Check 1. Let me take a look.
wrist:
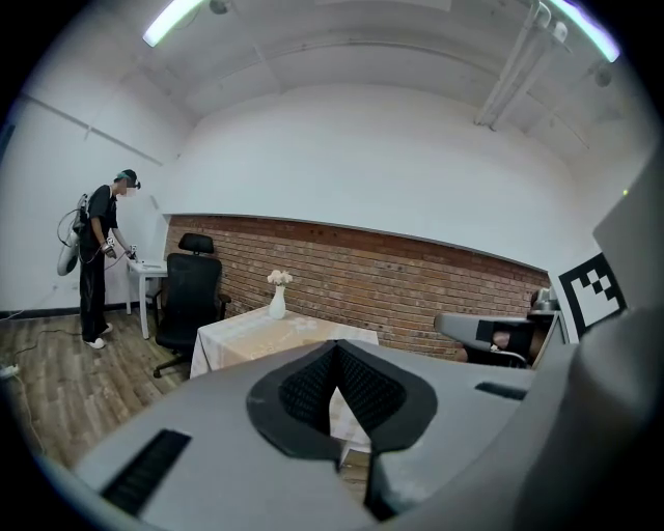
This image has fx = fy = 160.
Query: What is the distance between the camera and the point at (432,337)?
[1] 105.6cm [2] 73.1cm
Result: [1] 105.6cm
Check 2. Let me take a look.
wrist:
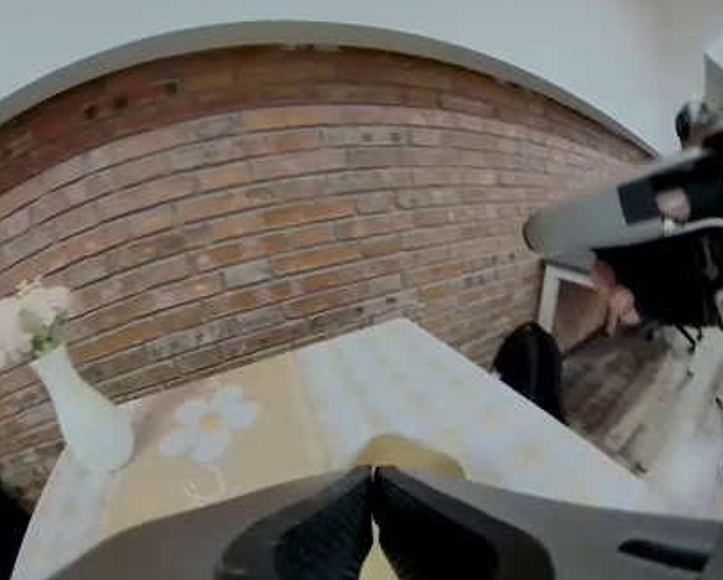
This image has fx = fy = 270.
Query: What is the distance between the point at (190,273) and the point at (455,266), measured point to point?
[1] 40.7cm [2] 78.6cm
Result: [2] 78.6cm
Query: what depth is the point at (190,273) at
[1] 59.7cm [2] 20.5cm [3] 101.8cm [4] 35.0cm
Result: [1] 59.7cm
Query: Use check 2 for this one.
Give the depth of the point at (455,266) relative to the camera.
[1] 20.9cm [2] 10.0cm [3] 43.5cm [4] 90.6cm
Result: [4] 90.6cm
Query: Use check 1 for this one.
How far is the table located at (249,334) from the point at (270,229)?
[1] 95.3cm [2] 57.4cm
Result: [1] 95.3cm
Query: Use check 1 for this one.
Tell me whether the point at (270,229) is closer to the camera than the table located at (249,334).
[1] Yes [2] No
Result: [2] No
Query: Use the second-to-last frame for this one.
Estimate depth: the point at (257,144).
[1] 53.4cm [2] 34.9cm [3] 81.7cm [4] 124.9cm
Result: [4] 124.9cm
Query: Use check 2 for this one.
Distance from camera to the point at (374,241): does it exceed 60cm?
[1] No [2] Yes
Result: [2] Yes
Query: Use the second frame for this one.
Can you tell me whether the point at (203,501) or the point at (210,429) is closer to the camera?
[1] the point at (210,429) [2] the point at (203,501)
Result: [2] the point at (203,501)
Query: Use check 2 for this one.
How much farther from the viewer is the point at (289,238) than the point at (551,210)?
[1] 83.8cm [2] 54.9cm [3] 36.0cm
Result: [2] 54.9cm
